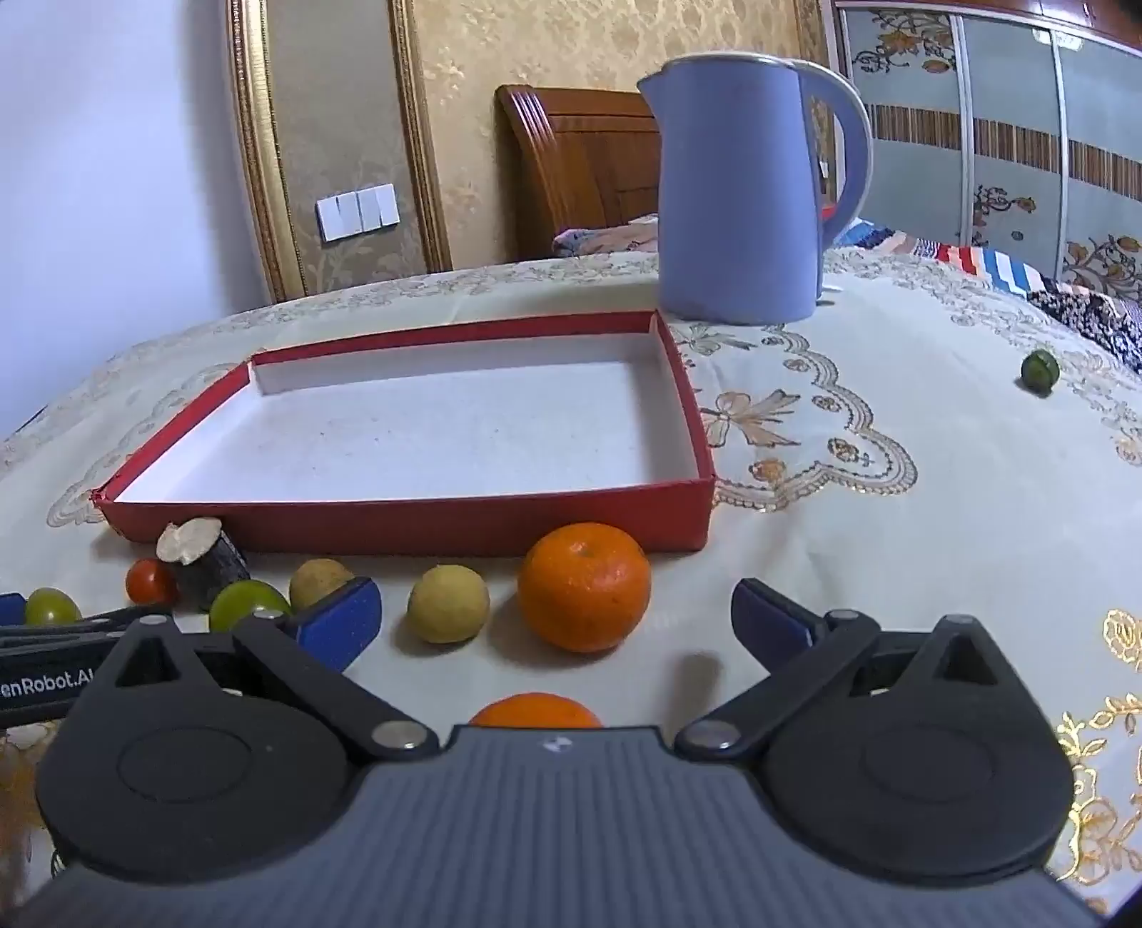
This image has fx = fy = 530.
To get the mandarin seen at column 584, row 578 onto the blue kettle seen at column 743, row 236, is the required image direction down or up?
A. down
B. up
B
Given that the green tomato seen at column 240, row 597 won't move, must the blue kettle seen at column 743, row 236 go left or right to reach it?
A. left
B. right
A
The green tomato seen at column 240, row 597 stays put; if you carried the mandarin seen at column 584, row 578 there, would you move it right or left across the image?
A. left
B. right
A
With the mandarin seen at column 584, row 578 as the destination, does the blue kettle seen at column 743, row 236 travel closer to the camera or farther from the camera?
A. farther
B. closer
B
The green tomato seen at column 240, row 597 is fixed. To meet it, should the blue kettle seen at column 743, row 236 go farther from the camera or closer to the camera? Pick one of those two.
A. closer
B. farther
A
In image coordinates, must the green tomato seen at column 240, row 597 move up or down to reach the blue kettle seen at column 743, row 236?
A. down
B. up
B
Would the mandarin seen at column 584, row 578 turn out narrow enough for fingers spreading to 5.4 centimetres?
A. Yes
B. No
A
